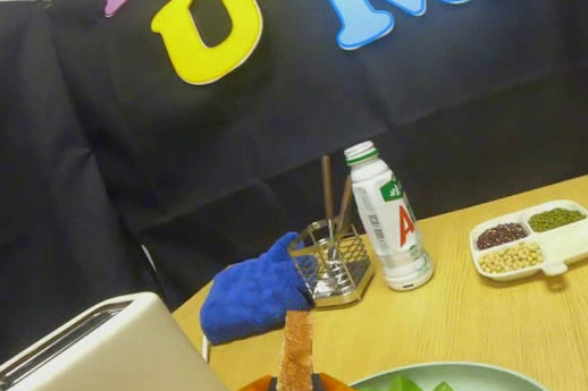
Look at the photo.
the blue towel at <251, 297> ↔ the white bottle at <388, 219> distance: 21.3 cm
